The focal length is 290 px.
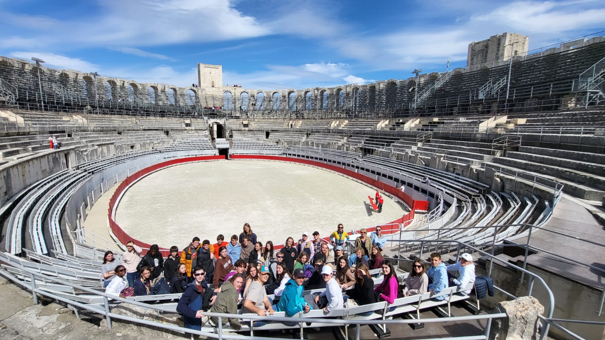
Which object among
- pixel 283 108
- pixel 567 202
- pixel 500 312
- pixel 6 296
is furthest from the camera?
pixel 283 108

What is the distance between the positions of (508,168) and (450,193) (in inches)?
110

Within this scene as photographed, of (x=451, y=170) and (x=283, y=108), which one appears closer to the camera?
(x=451, y=170)

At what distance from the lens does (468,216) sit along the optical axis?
461 inches

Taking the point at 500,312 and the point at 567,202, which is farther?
the point at 567,202

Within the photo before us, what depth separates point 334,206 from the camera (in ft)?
53.4

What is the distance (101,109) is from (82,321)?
155ft

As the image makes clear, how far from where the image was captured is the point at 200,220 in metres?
13.4

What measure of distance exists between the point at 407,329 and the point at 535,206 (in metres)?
8.57

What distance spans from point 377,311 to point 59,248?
8.72m

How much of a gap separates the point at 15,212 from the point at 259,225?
27.1 feet

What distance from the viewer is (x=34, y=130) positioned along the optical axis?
1989cm

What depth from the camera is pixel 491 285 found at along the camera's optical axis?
4.64 m

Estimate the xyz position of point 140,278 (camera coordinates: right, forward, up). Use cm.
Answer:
(-291, 513, -195)

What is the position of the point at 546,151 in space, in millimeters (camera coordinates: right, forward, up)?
(11599, 13562, 870)

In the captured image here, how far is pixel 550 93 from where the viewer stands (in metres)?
21.5

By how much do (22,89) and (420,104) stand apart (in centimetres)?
4736

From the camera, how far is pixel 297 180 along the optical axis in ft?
76.6

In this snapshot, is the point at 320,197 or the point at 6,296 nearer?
the point at 6,296

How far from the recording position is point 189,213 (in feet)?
47.4

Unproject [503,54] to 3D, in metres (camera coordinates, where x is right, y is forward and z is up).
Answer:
(22.79, 32.47, 13.16)

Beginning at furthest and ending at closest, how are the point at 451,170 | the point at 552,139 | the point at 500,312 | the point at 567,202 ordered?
the point at 451,170, the point at 552,139, the point at 567,202, the point at 500,312

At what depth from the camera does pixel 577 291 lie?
439cm
